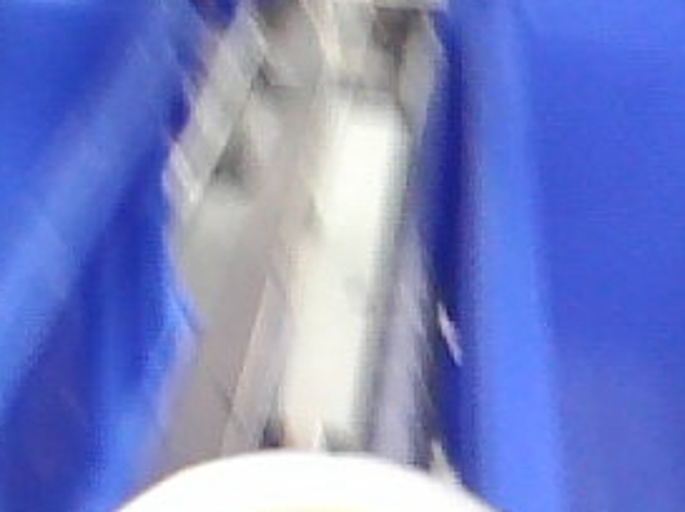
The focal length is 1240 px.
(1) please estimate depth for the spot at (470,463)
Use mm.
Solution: It's 290 mm away.
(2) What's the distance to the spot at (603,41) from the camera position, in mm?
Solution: Depth: 551 mm.
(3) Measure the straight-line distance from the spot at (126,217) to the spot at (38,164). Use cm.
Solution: Estimated: 14.0 cm.
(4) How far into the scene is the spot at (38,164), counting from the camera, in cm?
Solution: Maybe 60.1 cm.
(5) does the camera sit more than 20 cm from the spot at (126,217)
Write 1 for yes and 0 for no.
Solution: 1
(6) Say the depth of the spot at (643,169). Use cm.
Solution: 57.4 cm from the camera.
